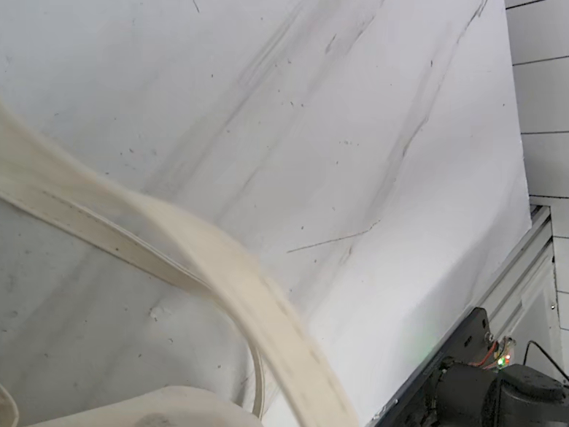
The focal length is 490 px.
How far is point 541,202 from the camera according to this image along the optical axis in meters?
0.603

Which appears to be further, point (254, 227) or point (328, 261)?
point (328, 261)

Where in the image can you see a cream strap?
(160, 243)

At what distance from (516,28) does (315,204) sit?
0.367m

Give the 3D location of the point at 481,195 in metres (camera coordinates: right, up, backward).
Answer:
(0.214, 0.018, -0.509)

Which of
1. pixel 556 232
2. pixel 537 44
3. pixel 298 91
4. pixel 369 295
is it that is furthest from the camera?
pixel 556 232

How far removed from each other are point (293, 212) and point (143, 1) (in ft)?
0.468

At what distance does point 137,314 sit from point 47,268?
0.161 ft

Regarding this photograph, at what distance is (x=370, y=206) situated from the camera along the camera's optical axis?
39.2 cm

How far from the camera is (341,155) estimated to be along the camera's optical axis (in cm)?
37.0

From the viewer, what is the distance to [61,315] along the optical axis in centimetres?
25.0

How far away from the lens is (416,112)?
42.4 cm

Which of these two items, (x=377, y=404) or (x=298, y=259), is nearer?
(x=298, y=259)

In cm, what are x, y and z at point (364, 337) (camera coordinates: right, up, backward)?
(6.9, -9.8, -39.6)

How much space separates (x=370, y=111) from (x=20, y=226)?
24.9cm

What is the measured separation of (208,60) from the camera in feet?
0.975

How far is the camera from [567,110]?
54.2 cm

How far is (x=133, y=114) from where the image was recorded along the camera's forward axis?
271 millimetres
